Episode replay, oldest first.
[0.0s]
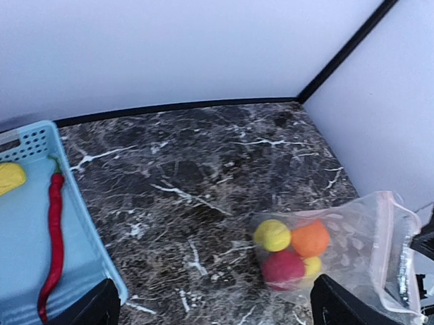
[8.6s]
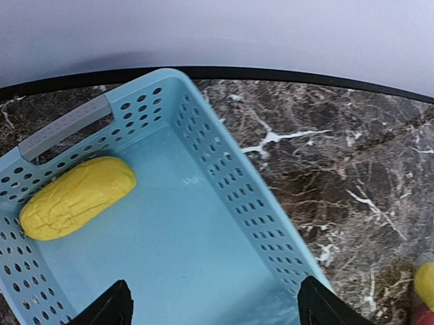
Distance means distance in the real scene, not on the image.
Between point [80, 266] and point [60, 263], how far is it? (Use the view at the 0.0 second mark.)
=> 0.034 m
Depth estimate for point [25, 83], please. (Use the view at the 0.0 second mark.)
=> 0.311 m
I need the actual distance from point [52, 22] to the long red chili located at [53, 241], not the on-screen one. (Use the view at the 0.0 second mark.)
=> 0.332 m
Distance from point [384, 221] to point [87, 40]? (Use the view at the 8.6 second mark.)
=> 0.471 m
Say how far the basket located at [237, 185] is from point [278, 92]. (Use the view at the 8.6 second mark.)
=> 0.176 m
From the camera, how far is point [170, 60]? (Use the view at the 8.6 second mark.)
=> 0.291 m
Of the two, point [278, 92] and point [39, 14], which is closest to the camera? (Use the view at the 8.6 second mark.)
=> Point [39, 14]
